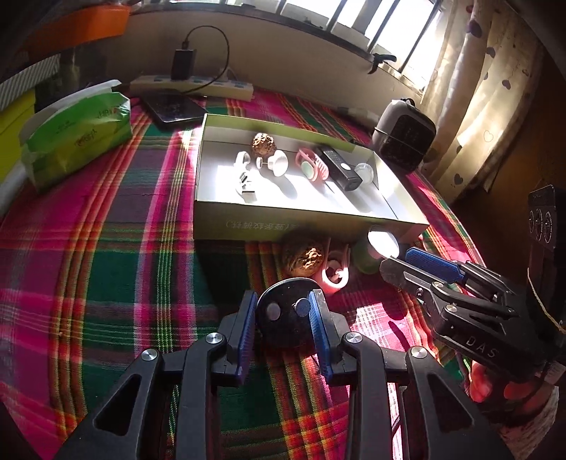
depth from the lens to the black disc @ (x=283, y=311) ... 11 cm
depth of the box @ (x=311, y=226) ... 16 cm
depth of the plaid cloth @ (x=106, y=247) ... 12 cm
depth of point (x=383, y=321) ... 15 cm
